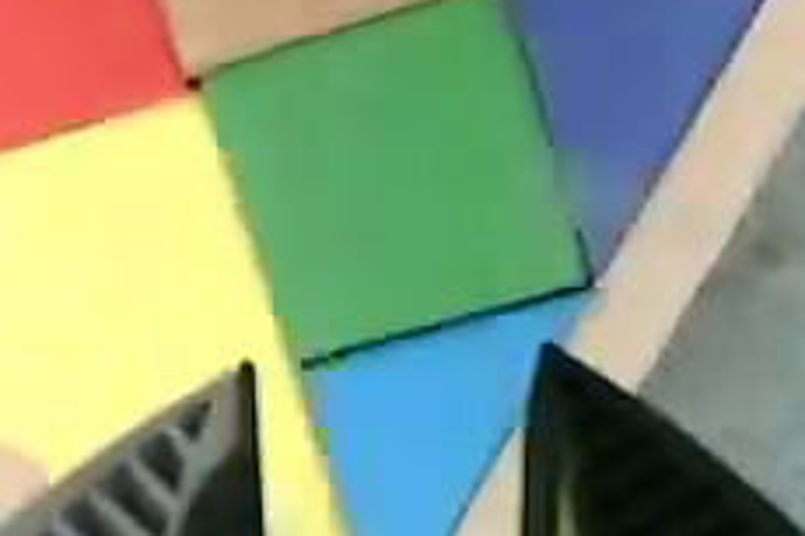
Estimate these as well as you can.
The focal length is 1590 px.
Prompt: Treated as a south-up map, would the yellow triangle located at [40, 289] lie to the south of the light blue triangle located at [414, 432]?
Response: yes

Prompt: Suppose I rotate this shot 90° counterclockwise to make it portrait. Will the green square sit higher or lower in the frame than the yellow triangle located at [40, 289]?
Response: higher

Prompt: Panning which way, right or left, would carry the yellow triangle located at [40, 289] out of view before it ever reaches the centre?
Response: right

